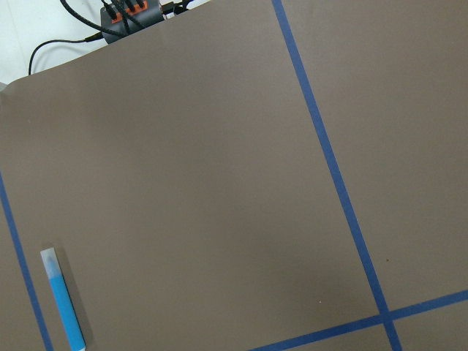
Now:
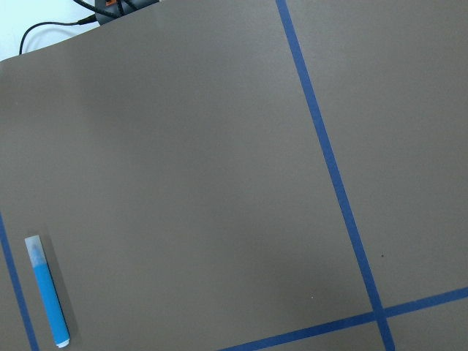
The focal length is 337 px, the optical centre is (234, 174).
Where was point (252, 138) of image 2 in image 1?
[258, 149]
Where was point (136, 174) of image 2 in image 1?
[146, 186]
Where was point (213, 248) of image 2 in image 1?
[222, 257]
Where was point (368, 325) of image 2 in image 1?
[375, 328]
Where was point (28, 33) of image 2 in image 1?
[36, 51]
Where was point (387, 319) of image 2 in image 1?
[394, 321]
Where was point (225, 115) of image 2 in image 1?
[231, 127]
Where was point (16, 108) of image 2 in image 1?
[29, 126]
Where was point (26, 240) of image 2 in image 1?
[42, 252]
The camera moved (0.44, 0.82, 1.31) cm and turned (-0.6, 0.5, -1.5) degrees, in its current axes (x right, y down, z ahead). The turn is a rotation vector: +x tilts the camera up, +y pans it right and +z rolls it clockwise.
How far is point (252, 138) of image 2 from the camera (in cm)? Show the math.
Match in image 1: (258, 149)
Lens distortion: small
Corrected for the turn = (258, 149) rotated by (0.6, -0.5, 1.5) degrees = (256, 146)
Disparity in y = 146 - 138 = 8 px, too small to triangulate
Depth ≈ 37.5 cm
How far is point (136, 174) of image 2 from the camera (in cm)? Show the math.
Match in image 1: (146, 186)
Lens distortion: small
Corrected for the turn = (146, 186) rotated by (0.6, -0.5, 1.5) degrees = (143, 180)
Disparity in x = 143 - 136 = 7 px, too small to triangulate
Depth ≈ 39.2 cm
